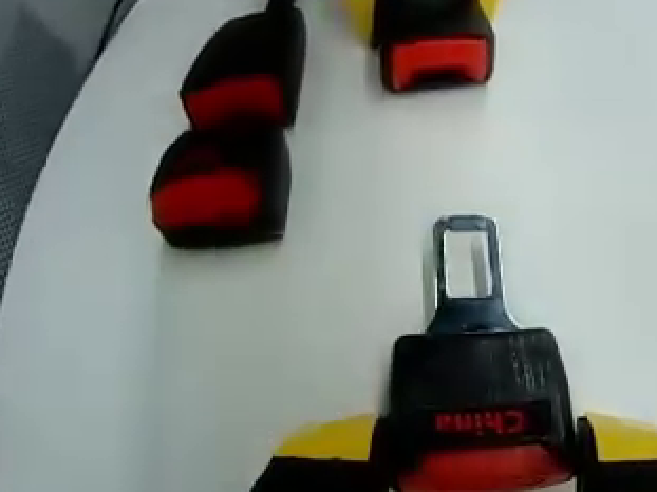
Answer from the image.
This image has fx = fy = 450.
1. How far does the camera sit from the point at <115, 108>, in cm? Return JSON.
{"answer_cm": 25.2}
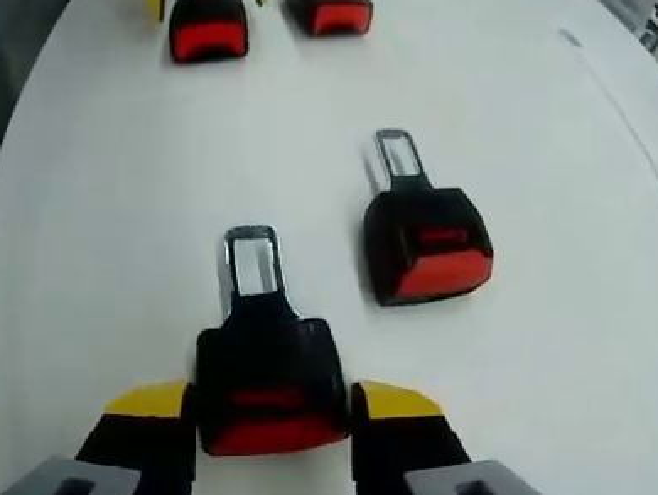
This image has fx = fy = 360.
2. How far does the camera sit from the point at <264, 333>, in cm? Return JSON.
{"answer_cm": 12.6}
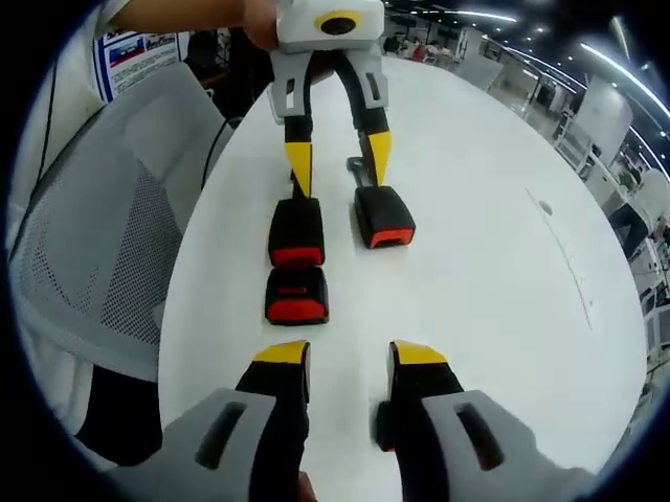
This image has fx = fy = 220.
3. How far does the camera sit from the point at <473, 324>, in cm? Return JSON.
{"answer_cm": 19.2}
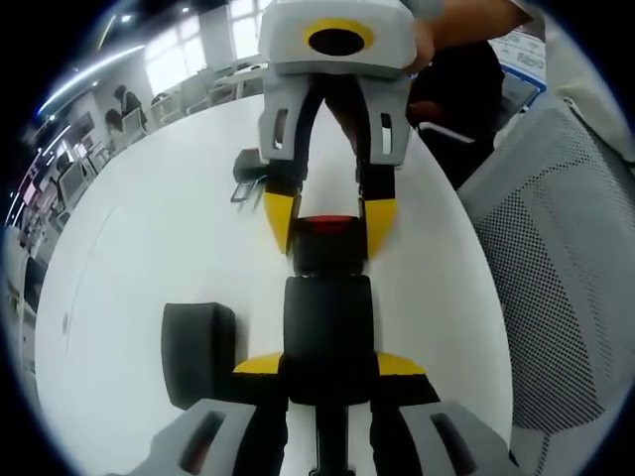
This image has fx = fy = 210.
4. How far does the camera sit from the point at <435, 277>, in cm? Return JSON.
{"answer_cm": 15.2}
